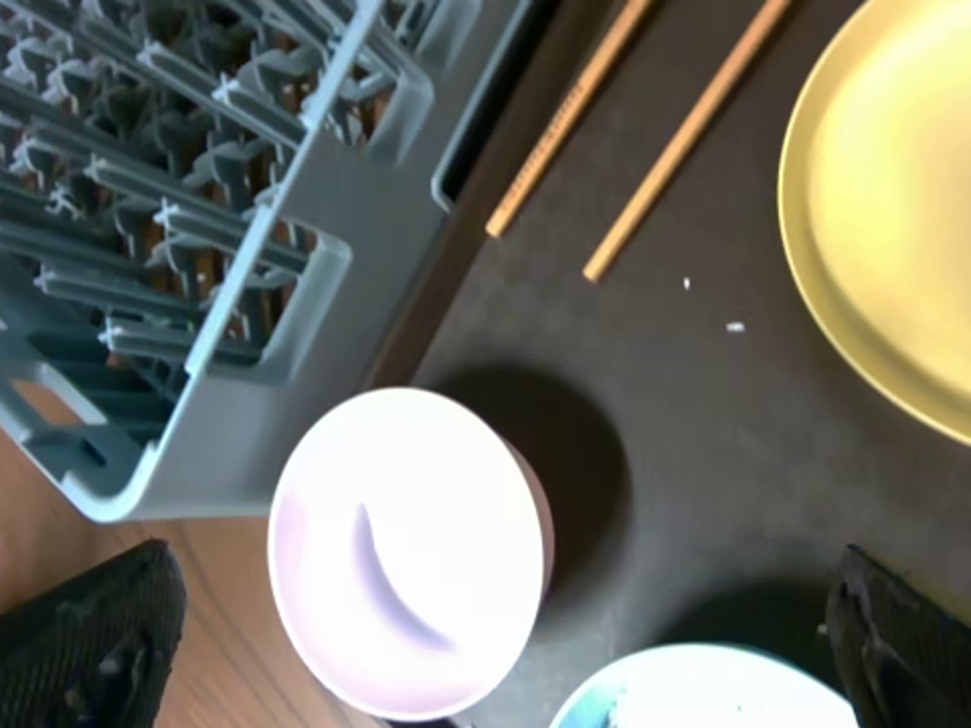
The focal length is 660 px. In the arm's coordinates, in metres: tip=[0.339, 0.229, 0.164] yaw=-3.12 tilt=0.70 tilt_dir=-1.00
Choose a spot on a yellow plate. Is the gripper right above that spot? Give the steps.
Yellow plate: at (963, 183)
Going straight down, the gripper lands at: (680, 516)
Gap right in the picture ≈ 0.100 m
Gap up in the picture ≈ 0.115 m
Picture right, in the arm's axes = (cos(yaw), sin(yaw)) = (cos(-3.12), sin(-3.12)) = (-1.000, -0.022)
Picture up, in the arm's axes = (-sin(yaw), cos(yaw)) = (0.022, -1.000)
Move = gap right · picture right + gap up · picture up = 0.100 · (-1.000, -0.022) + 0.115 · (0.022, -1.000) = (-0.097, -0.117) m
Target = tip + move = (0.339, 0.229) + (-0.097, -0.117) = (0.242, 0.112) m
Distance to move = √((-0.097)² + (-0.117)²) = 0.152 m
Lined up (within 0.02 m)? 0.152 ≥ 0.02, so no
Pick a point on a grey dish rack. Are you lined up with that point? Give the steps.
Grey dish rack: at (322, 130)
Going straight down, the gripper lands at: (680, 516)
Gap right in the picture ≈ -0.097 m
Gap up in the picture ≈ 0.130 m
Picture right, in the arm's axes = (cos(yaw), sin(yaw)) = (cos(-3.12), sin(-3.12)) = (-1.000, -0.022)
Picture up, in the arm's axes = (-sin(yaw), cos(yaw)) = (0.022, -1.000)
Move = gap right · picture right + gap up · picture up = -0.097 · (-1.000, -0.022) + 0.130 · (0.022, -1.000) = (0.100, -0.128) m
Target = tip + move = (0.339, 0.229) + (0.100, -0.128) = (0.439, 0.101) m
Distance to move = √(0.100² + (-0.128)²) = 0.162 m
Lined up (within 0.02 m)? 0.162 ≥ 0.02, so no
